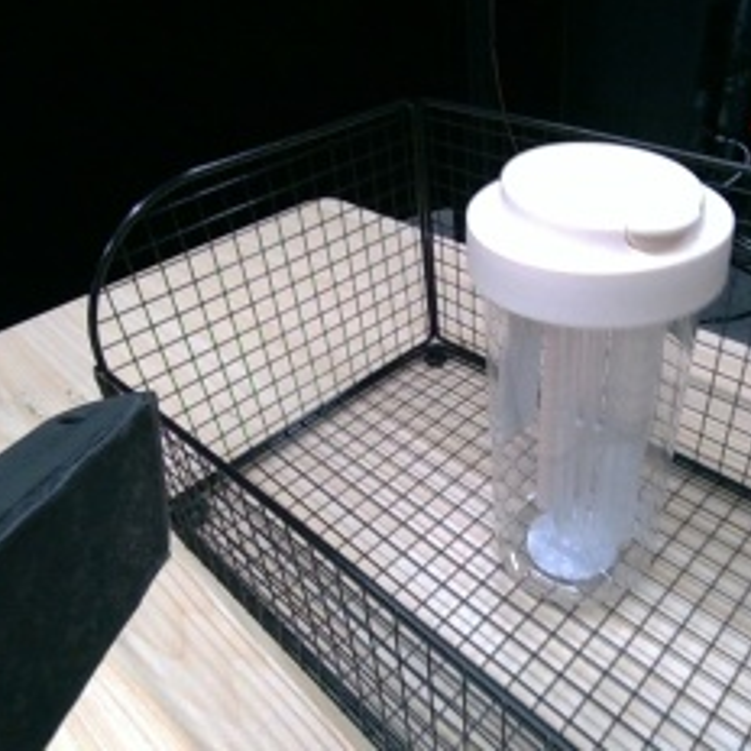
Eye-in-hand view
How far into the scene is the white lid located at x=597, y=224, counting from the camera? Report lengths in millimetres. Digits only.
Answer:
198
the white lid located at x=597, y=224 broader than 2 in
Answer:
Yes
